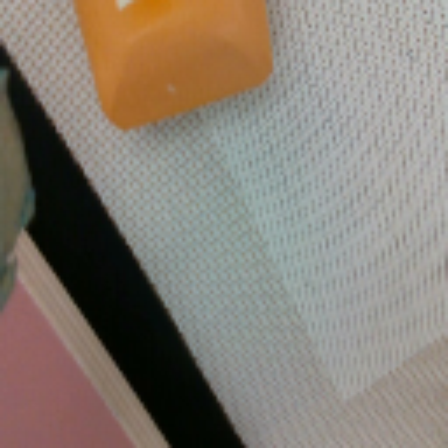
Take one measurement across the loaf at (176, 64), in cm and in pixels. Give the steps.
Physical size ≈ 5.0 cm
Opposite edges: (92, 64), (271, 64)
Size in the image = 271 − 92 = 179 px
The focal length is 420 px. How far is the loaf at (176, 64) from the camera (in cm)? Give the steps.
Depth = focal length × physical size ÷ size in the image = 420 × 5.0 ÷ 179 = 11.7 cm
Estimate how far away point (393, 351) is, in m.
0.162
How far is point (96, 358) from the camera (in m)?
0.147
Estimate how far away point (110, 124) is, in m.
0.139
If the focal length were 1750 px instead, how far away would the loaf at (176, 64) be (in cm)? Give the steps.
Depth = focal length × physical size ÷ size in the image = 1750 × 5.0 ÷ 179 = 48.9 cm
